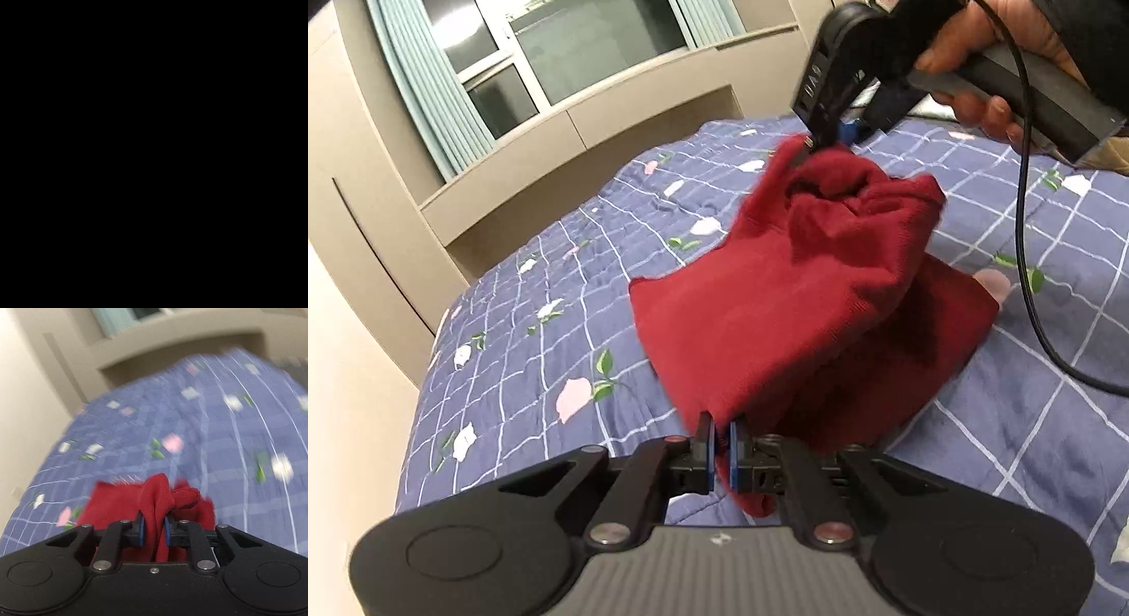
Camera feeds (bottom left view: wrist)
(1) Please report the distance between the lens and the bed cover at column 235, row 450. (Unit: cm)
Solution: about 29.1 cm
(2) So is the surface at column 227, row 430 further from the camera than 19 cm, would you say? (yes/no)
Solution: yes
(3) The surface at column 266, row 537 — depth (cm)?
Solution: about 17.5 cm
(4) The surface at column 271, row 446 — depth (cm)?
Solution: about 27.1 cm
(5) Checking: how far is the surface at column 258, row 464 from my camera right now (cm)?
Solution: about 25.6 cm
